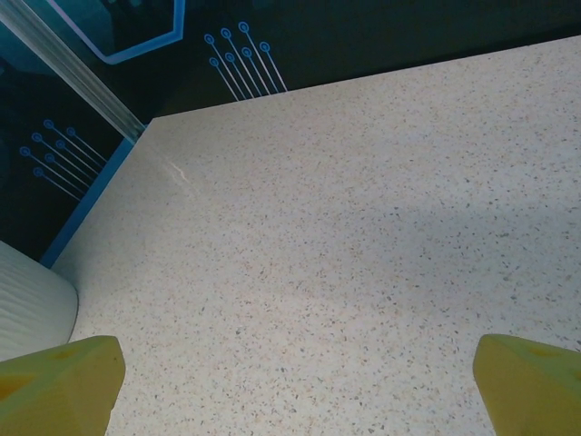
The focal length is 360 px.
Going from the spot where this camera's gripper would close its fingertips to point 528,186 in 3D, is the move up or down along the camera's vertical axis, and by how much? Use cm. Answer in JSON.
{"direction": "up", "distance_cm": 6.8}

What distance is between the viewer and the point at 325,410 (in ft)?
1.00

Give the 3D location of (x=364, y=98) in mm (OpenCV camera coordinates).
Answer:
(107, -182, 524)

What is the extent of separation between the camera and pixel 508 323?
0.926ft

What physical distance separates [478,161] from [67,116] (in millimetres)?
775

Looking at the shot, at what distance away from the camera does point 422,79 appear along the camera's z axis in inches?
19.36

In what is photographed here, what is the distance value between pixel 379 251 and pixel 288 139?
0.26m

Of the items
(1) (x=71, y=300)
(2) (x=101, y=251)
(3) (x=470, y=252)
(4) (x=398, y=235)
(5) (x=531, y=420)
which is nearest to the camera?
(5) (x=531, y=420)

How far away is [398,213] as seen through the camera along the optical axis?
38.7 cm

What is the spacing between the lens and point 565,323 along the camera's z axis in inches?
10.50

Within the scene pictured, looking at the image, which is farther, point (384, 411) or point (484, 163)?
point (484, 163)

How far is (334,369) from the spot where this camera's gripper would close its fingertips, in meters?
0.25

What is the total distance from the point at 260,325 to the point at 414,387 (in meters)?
0.17

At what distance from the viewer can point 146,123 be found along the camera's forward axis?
33.22 inches

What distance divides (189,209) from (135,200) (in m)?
0.15

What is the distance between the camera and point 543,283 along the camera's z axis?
288mm

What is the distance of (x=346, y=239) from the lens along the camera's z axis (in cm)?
39.7

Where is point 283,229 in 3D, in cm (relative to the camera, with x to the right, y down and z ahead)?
(-1.0, 1.0, 44.6)

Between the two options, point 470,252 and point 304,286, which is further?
point 304,286

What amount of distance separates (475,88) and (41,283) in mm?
639

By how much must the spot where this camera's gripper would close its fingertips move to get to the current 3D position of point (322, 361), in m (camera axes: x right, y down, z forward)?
(0.027, 0.095, 0.238)

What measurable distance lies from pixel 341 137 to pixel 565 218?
278mm

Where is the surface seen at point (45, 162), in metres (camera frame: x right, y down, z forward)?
(-0.490, -0.118, 0.700)

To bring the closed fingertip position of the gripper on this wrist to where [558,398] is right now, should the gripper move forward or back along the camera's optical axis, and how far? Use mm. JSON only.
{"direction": "back", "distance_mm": 27}

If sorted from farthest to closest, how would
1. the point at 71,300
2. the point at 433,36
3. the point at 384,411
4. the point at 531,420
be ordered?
the point at 71,300
the point at 433,36
the point at 384,411
the point at 531,420

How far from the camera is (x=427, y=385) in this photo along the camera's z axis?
0.28 m

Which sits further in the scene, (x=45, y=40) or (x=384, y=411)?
(x=45, y=40)
